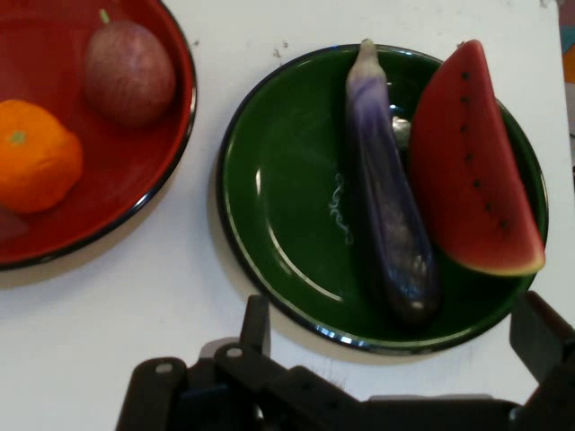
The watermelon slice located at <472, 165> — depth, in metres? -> 0.344 metres
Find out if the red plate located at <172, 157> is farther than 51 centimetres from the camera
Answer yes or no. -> No
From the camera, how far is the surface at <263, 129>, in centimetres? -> 39.4 centimetres
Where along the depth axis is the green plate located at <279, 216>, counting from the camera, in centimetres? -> 38.1 centimetres
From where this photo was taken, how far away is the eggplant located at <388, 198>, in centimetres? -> 35.3 centimetres
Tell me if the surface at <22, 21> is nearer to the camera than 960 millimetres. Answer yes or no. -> Yes
